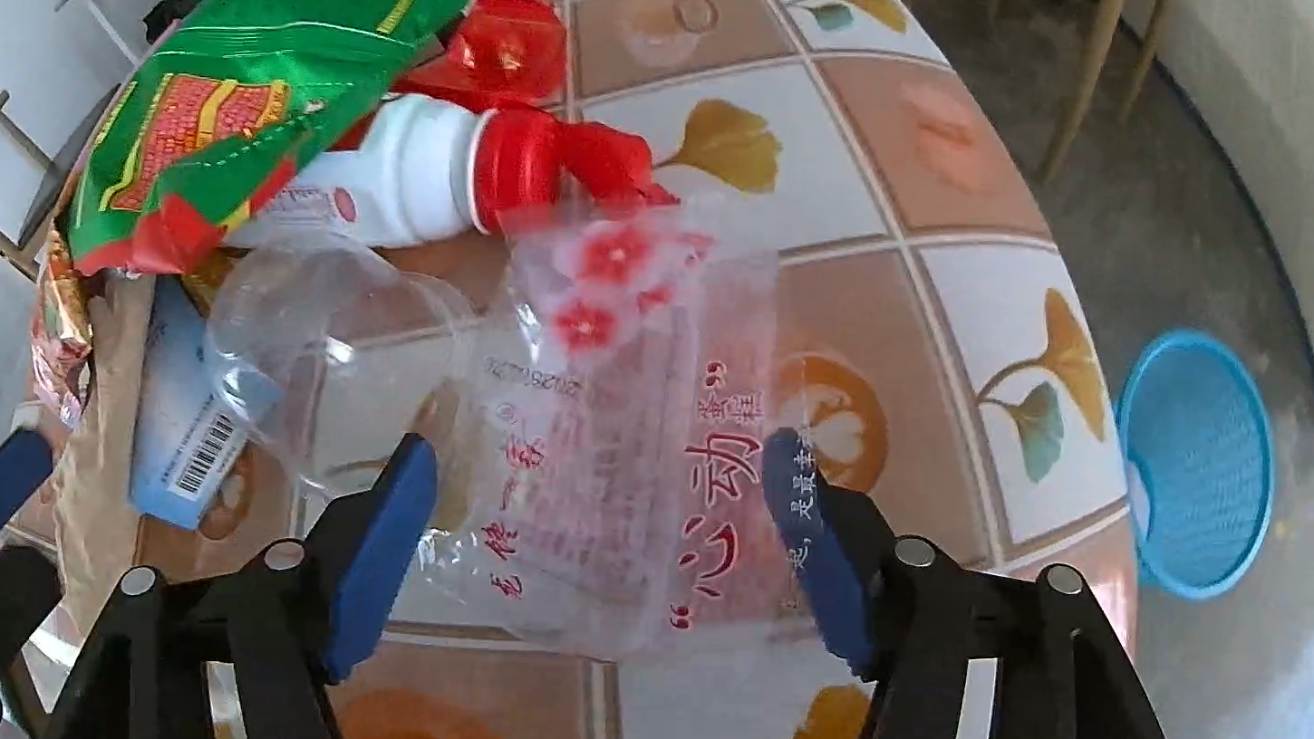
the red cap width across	28 mm
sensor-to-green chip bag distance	166 mm
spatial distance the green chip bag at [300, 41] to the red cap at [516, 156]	97 mm
